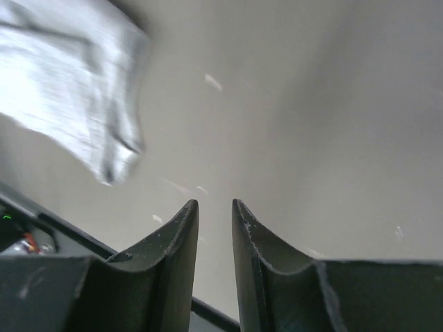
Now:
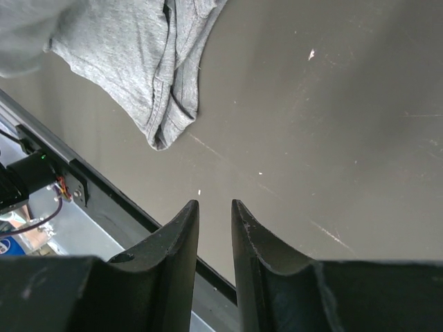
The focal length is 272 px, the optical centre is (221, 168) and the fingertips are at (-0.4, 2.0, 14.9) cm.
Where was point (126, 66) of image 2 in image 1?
[65, 113]
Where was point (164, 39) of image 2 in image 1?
[90, 84]
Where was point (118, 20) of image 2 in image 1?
[50, 75]
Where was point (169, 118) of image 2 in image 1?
[115, 155]
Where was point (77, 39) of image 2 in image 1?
[19, 97]
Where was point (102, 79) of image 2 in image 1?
[48, 129]
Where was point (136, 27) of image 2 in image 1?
[66, 78]
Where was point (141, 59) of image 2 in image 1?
[74, 104]
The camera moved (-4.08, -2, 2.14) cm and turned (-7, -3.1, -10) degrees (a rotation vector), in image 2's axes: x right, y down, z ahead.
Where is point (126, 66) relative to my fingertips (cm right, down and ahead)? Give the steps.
In image 1: (65, 113)
Lens distortion: small
Without the rotation = (65, 113) rotated by (7, 3.1, 10) degrees = (93, 54)
Parallax in x = 93 - 126 = -33 px
Pixels from centre = 93 - 221 = -128 px
Depth = (focal length × move right - pixels from centre × move ahead) / parallax = (272 × (-4.08) - (-128) × 2.14) / (-33) = (-1109.76 - (-273.92)) / (-33) = -835.84 / (-33) = 25.3 cm
Right of the camera = (x - centre x) × depth / focal length = (126 - 221) × 25.3 / 272 = -8.8 cm
Down from the camera = (y - centre y) × depth / focal length = (66 - 168) × 25.3 / 272 = -9.5 cm
From the fingertips = (right, down, depth) - fingertips = (-8.8, -9.5, 25.3) - (-0.4, 2.0, 14.9) = (-8.4, -11.5, 10.4) cm
Is that point where the fingertips would close? no
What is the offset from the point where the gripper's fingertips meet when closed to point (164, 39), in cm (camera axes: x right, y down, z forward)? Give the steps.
In image 1: (90, 84)
Lens distortion: small
Without the rotation = (90, 84) rotated by (7, 3.1, 10) degrees = (121, 27)
Parallax in x = 121 - 164 = -43 px
Pixels from centre = 121 - 221 = -100 px
Depth = (focal length × move right - pixels from centre × move ahead) / parallax = (272 × (-4.08) - (-100) × 2.14) / (-43) = (-1109.76 - (-214)) / (-43) = -895.76 / (-43) = 20.8 cm
Right of the camera = (x - centre x) × depth / focal length = (164 - 221) × 20.8 / 272 = -4.4 cm
Down from the camera = (y - centre y) × depth / focal length = (39 - 168) × 20.8 / 272 = -9.9 cm
From the fingertips = (right, down, depth) - fingertips = (-4.4, -9.9, 20.8) - (-0.4, 2.0, 14.9) = (-4.0, -11.9, 5.9) cm
Is that point where the fingertips would close? no
